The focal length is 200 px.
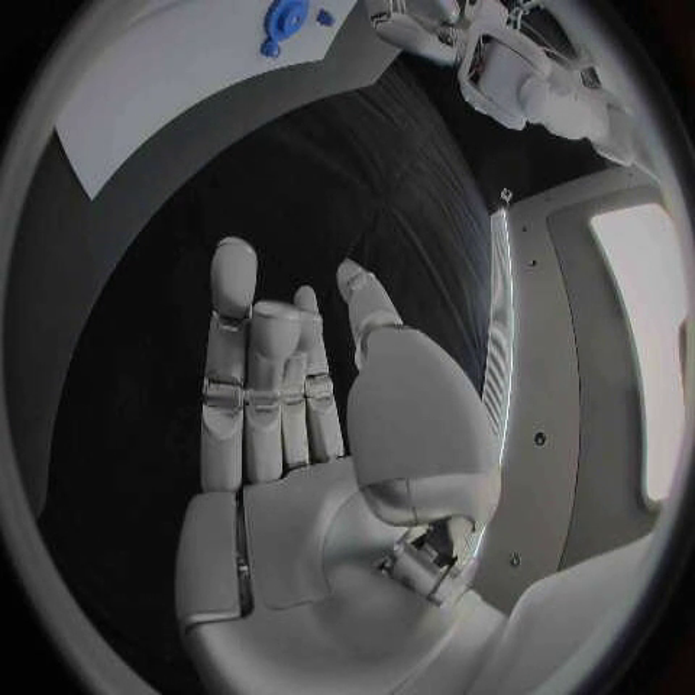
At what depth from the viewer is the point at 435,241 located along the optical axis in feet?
3.466

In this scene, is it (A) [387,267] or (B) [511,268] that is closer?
(A) [387,267]

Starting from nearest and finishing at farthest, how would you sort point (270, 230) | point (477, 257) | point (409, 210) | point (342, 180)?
point (270, 230)
point (342, 180)
point (409, 210)
point (477, 257)

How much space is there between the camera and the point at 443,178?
48.73 inches

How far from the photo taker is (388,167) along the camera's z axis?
2.857 ft

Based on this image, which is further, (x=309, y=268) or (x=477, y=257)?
(x=477, y=257)

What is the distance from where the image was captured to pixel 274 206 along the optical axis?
0.529 meters

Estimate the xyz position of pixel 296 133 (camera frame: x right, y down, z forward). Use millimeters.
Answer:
(-177, -670, 580)

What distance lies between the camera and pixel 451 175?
4.378 feet

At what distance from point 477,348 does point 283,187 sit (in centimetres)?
155.1

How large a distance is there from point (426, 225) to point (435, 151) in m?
0.825

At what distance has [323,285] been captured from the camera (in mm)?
630

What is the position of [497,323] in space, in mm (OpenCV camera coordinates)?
(1477, -172, 1486)

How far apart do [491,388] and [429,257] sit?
1086 mm

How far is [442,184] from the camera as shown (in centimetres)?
120.6

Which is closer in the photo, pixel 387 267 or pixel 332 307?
pixel 332 307

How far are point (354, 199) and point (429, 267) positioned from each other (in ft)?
1.749

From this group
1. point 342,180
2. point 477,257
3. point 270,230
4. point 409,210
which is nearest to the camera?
point 270,230

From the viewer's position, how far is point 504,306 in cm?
152.8

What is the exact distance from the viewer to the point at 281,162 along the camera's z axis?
1.794 feet

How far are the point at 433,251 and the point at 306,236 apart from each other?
0.816 meters

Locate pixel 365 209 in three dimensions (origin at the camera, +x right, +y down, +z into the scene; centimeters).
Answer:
(10.6, -47.6, 76.1)

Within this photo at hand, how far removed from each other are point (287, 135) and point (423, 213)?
83.5 centimetres
